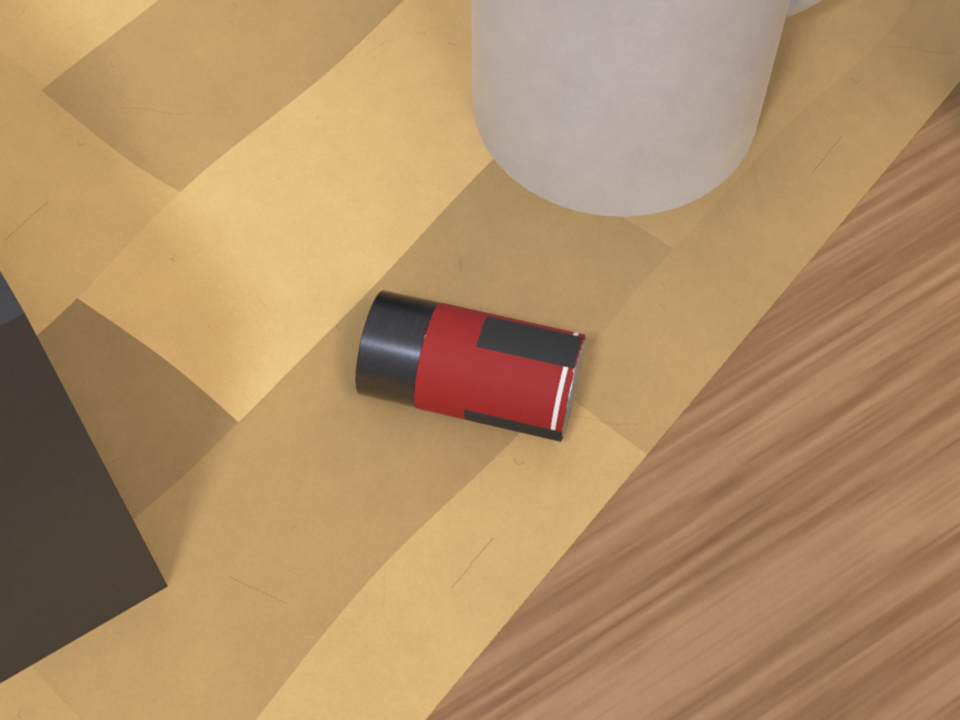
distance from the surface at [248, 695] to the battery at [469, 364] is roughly 8.8 cm
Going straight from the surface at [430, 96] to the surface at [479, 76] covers 3.0 cm.
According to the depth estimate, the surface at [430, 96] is 40.2 cm from the camera.
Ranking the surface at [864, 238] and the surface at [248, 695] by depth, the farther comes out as the surface at [864, 238].
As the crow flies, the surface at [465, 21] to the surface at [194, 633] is 19.1 cm.
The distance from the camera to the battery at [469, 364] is 33.3 cm.
